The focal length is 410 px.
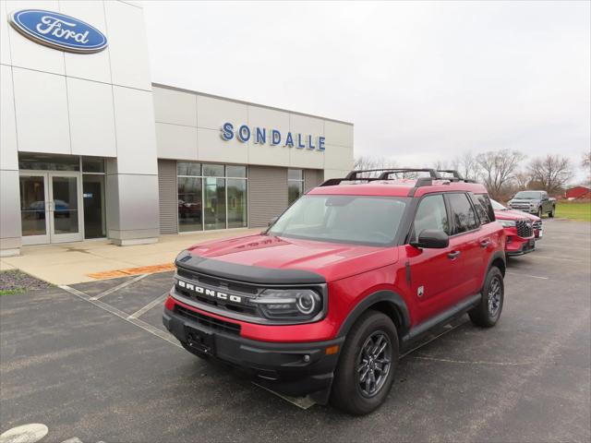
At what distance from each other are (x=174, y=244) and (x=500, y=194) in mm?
67276

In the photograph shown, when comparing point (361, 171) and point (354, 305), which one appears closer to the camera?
point (354, 305)

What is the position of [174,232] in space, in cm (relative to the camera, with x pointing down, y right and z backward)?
(43, -492, -1669)

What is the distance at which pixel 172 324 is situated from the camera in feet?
11.7

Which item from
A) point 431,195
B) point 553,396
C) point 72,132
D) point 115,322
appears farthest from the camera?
point 72,132

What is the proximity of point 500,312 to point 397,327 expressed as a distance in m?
2.76

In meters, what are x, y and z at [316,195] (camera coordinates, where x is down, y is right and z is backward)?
(-0.31, 0.24, -4.83)

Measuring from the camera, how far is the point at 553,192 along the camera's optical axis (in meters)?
73.4

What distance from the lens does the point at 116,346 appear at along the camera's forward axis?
4727 mm

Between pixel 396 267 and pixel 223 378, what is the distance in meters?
1.91

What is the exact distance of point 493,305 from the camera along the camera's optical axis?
5.55 meters

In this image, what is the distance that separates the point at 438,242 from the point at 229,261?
5.91ft

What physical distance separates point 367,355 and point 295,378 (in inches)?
28.1

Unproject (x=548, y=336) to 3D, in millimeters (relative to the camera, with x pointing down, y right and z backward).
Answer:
(1455, 3196, -5215)

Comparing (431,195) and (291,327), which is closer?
(291,327)

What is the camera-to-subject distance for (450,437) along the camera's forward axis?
9.86 feet

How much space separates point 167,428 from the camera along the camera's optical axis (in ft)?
10.1

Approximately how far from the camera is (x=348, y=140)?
23266 mm

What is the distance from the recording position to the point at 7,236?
1118cm

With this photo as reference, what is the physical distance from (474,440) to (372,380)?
81 cm

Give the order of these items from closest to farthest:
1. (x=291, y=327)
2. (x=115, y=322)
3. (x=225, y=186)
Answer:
(x=291, y=327)
(x=115, y=322)
(x=225, y=186)

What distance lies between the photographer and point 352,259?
322 centimetres

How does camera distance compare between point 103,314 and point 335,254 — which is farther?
point 103,314
